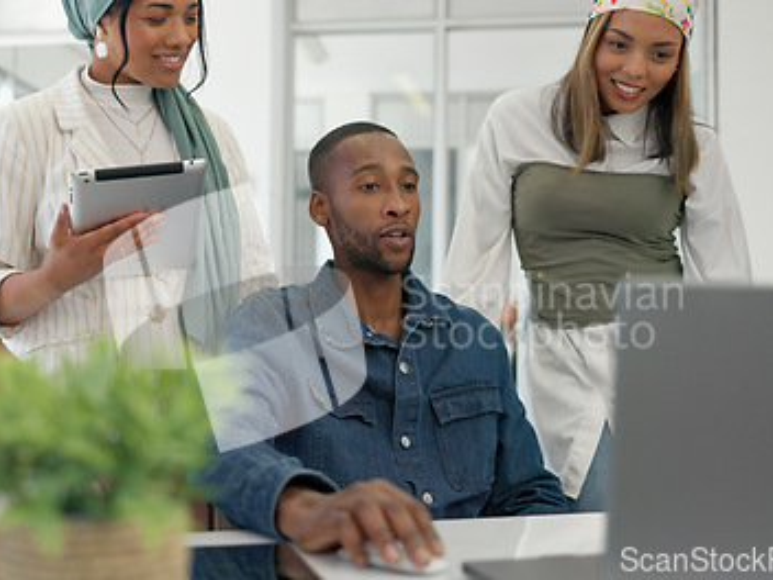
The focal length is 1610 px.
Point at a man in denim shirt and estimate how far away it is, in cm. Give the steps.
Location: (372, 383)
Edges: (341, 128), (394, 559)
Apparent size = sqrt((394 - 341)^2 + (559 - 128)^2) = 434 px
Real size: about 67.2 cm
Depth = focal length * real size / apparent size = 1610 * 67.2 / 434 = 249.3 cm
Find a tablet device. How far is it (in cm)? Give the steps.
Location: (132, 190)
Edges: (71, 203), (205, 174)
Apparent size = sqrt((205 - 71)^2 + (203 - 174)^2) = 137 px
Real size: about 23.0 cm
Depth = focal length * real size / apparent size = 1610 * 23.0 / 137 = 270.3 cm
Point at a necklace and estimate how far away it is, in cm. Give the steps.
Location: (128, 121)
Edges: (82, 86), (148, 143)
Apparent size = sqrt((148 - 82)^2 + (143 - 86)^2) = 87 px
Real size: about 15.8 cm
Depth = focal length * real size / apparent size = 1610 * 15.8 / 87 = 292.4 cm
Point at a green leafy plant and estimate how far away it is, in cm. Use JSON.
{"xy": [64, 440], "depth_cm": 151.3}
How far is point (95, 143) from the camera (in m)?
2.817
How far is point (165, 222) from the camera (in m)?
2.823
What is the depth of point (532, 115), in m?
3.172
